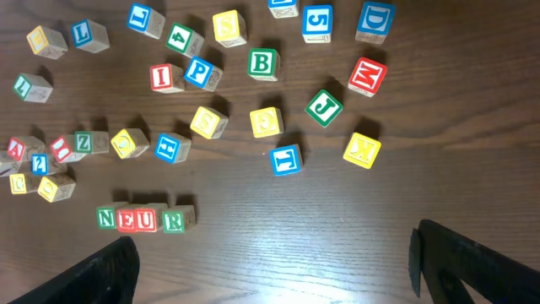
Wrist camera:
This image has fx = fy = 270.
the block at pixel (369,71) in-plane end effector correction: 10.2 cm right and 2.9 cm up
claw tip to the yellow-faced cube at pixel (267,122) distance: 22.3 cm
the block at pixel (369,71) depth from viewpoint: 27.6 cm
